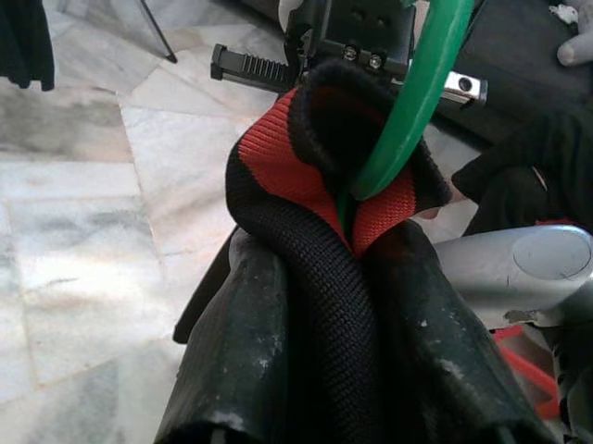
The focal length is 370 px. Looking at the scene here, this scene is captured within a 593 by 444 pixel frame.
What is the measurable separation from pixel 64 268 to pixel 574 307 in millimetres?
900

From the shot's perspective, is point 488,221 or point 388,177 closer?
point 388,177

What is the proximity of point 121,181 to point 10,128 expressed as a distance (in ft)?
1.05

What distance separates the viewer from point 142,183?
98.7cm

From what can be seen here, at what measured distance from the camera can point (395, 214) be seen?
0.07m

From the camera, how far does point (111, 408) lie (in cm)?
71.1

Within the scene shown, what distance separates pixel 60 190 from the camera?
90.8 cm

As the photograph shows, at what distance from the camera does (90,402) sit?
70.3 cm

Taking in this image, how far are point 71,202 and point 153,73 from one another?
22.20 inches

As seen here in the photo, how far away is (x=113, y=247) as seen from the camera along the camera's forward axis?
2.861 feet

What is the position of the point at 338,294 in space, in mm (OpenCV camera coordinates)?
(7, 12, 64)

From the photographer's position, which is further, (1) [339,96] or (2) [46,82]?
(2) [46,82]

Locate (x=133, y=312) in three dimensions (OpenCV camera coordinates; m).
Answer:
(-0.359, 0.190, 0.810)

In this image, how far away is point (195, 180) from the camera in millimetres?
1042

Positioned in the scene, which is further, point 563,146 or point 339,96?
point 563,146

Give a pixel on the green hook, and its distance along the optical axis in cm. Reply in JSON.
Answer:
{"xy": [417, 119], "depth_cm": 6.3}

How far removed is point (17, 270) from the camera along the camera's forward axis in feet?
2.57

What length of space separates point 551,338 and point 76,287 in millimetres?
852
